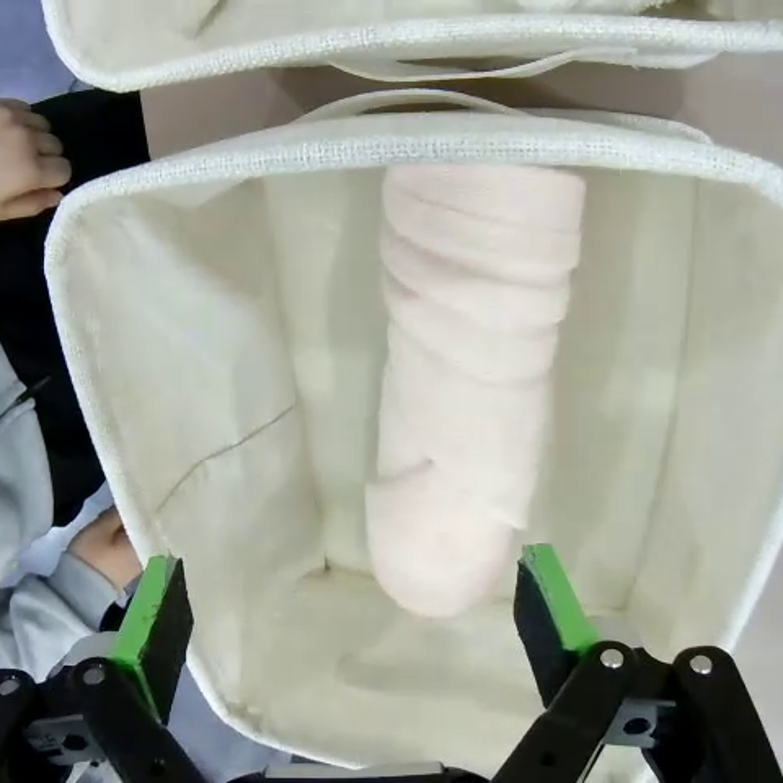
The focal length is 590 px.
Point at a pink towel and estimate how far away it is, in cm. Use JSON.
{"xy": [480, 240], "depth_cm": 18.5}
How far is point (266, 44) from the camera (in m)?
0.131
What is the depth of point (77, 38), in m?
0.149
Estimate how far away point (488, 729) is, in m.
0.271
